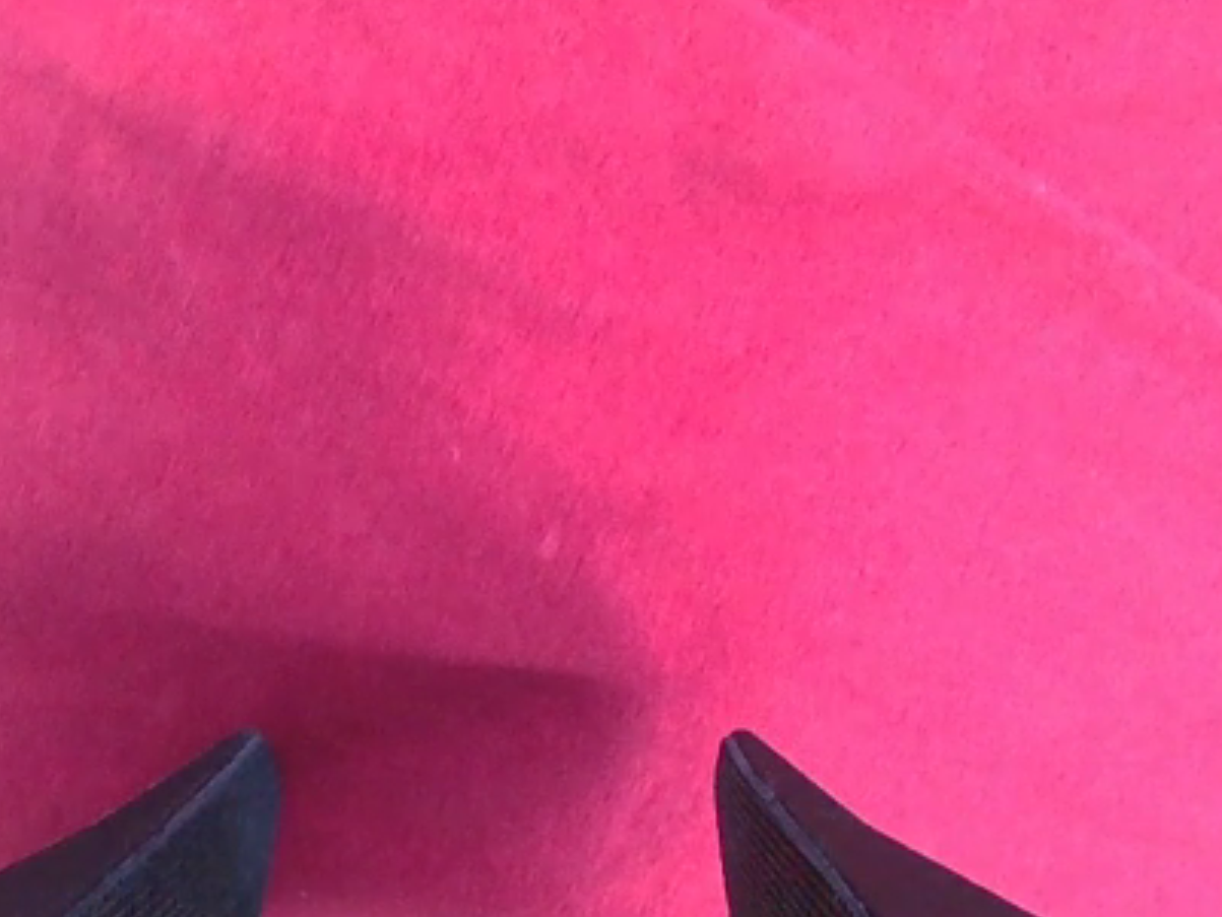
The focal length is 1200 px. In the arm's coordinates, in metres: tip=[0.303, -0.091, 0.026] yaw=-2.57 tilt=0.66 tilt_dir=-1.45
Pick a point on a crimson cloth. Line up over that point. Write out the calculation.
Crimson cloth: pixel (492, 333)
Spot straight below the gripper: (463, 726)
Offset right in the picture ≈ 0.004 m
Offset up in the picture ≈ 0.051 m
Picture right, in the arm's axes = (cos(yaw), sin(yaw)) = (cos(-2.57), sin(-2.57)) = (-0.841, -0.541)
Picture up, in the arm's axes = (-sin(yaw), cos(yaw)) = (0.541, -0.841)
Move = offset right * picture right + offset up * picture up = 0.004 * (-0.841, -0.541) + 0.051 * (0.541, -0.841) = (0.024, -0.045) m
Target = tip + move = (0.303, -0.091) + (0.024, -0.045) = (0.327, -0.136) m
Length of the move = sqrt(0.024^2 + (-0.045)^2) = 0.051 m
Lined up already (within 0.02 m)? 0.051 >= 0.02, so no
